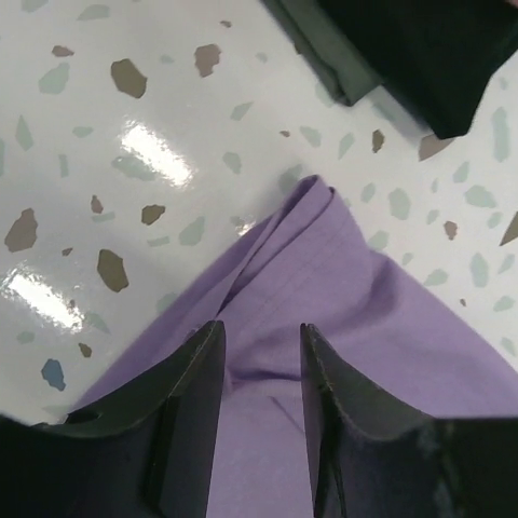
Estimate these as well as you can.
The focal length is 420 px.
distance from fingertips to the lavender cloth at <364, 313> in cm?

9.0 centimetres

